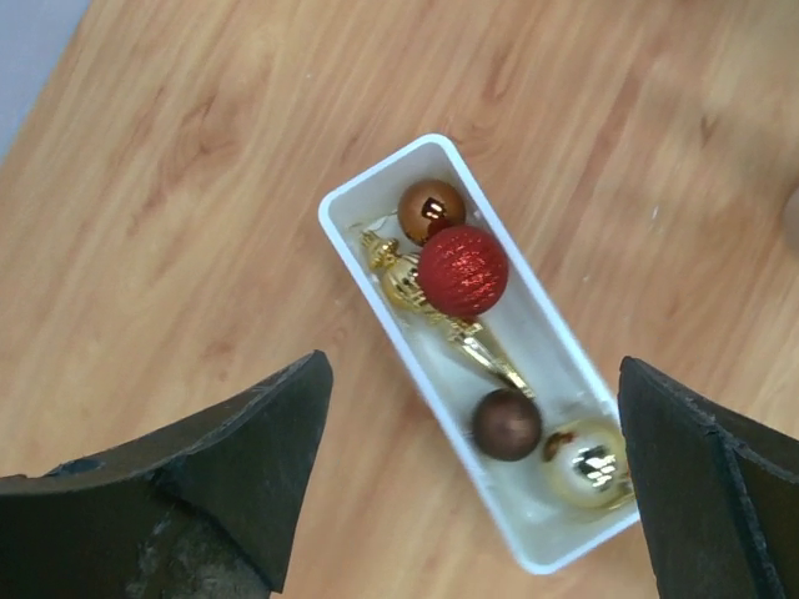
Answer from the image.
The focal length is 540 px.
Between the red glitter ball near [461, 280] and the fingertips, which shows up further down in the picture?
The fingertips are further down in the picture.

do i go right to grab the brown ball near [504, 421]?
yes

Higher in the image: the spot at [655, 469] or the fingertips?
The fingertips are higher in the image.

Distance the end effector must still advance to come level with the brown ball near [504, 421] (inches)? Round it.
3in more.

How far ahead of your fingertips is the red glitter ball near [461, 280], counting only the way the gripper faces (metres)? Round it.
Still 0.13m.

